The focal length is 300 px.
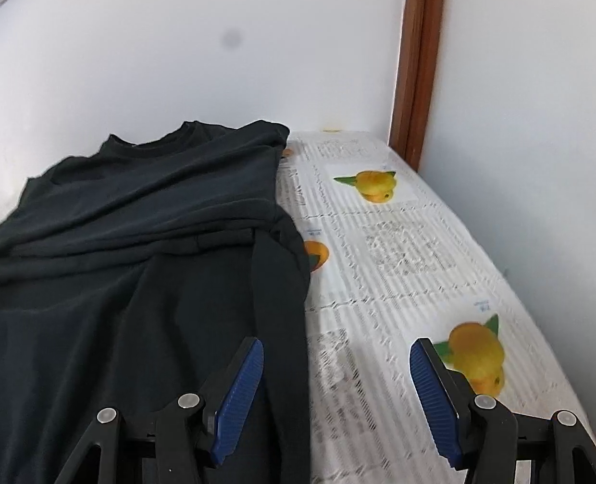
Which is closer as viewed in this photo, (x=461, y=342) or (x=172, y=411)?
(x=172, y=411)

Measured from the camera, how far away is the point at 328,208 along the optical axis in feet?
1.10

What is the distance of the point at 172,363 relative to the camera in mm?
178

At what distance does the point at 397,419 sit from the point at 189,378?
0.452 ft

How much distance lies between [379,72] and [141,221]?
1.611 feet

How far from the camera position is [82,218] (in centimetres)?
33.7

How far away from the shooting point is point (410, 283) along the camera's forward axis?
0.24 meters

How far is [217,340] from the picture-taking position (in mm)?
193

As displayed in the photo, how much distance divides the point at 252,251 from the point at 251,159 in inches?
7.26

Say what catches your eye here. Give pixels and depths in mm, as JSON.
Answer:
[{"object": "white wall", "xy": [187, 37], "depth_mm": 410}]

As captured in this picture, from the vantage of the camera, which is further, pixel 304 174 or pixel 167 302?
pixel 304 174

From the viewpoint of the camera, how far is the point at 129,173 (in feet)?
1.40

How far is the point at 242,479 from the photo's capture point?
12.3 cm

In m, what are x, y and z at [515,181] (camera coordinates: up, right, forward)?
(0.085, 0.275, 0.299)

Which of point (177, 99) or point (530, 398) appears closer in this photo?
point (530, 398)

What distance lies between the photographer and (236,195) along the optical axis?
32.3 centimetres

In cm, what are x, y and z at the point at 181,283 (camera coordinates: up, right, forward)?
(-3.3, -9.8, 23.3)

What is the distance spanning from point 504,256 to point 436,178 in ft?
0.68
